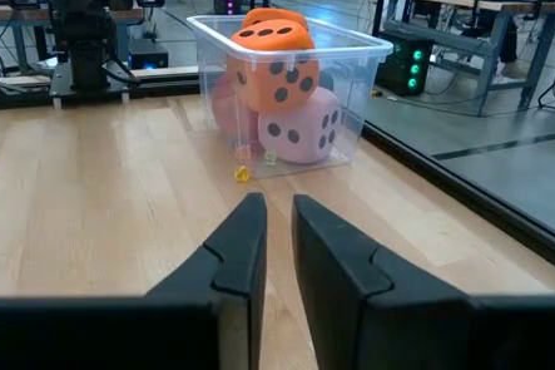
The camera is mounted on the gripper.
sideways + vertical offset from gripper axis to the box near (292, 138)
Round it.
0.04 m right, then 0.11 m down.
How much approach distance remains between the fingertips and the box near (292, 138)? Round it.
Roughly 0.35 m.
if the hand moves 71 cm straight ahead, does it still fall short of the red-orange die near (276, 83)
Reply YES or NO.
NO.
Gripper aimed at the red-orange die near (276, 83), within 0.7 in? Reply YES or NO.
NO.
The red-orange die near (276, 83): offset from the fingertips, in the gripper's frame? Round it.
0.02 m right, then 0.03 m down, then 0.31 m forward.
